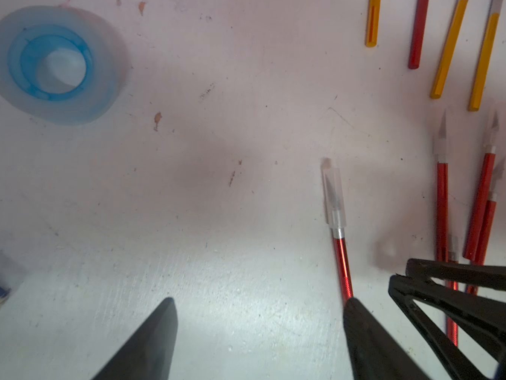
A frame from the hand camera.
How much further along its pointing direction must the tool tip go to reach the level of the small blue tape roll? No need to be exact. 0.08 m
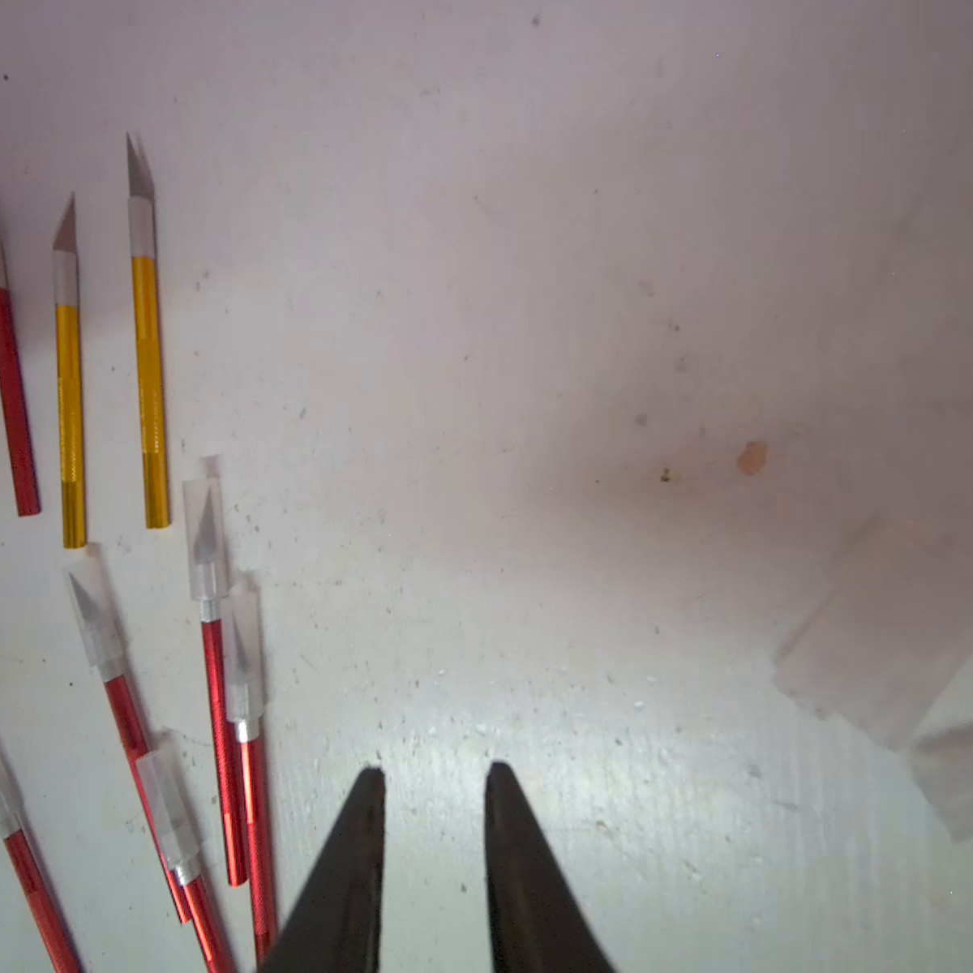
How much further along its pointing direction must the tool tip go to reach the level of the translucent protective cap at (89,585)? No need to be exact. 0.13 m
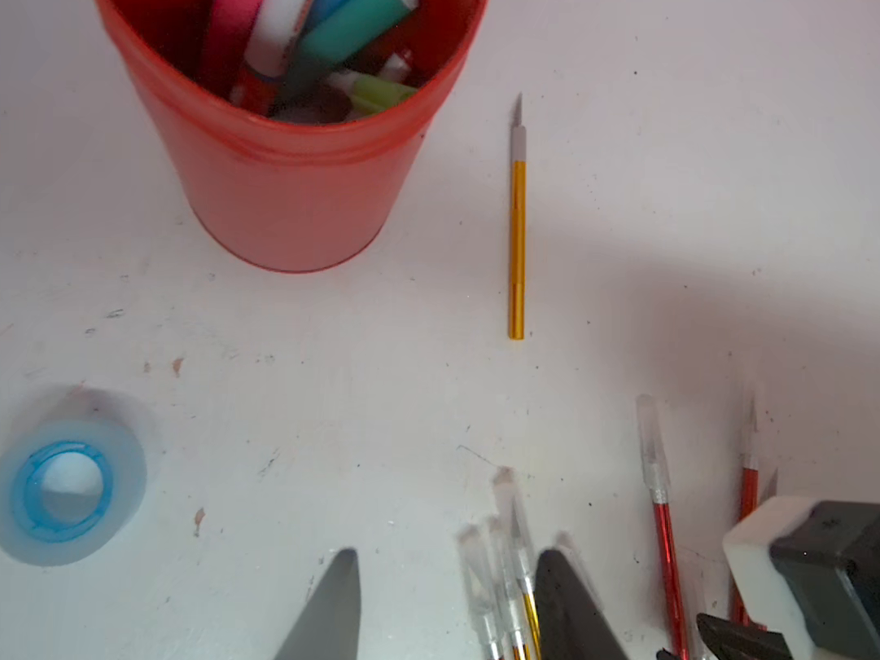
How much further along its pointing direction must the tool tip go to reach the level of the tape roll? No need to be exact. 0.09 m
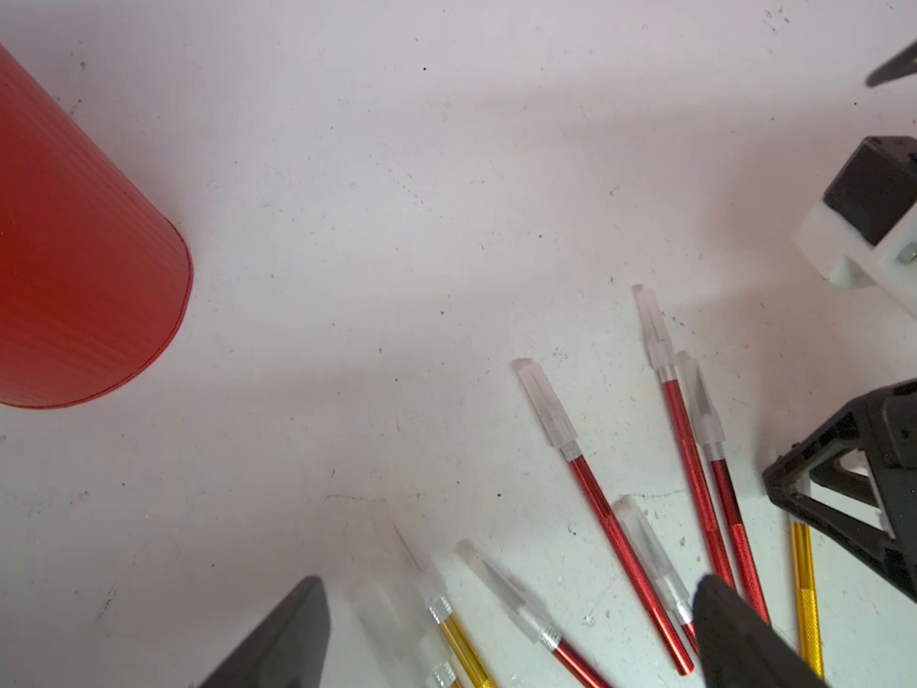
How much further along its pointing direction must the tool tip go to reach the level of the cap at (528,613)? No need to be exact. 0.07 m
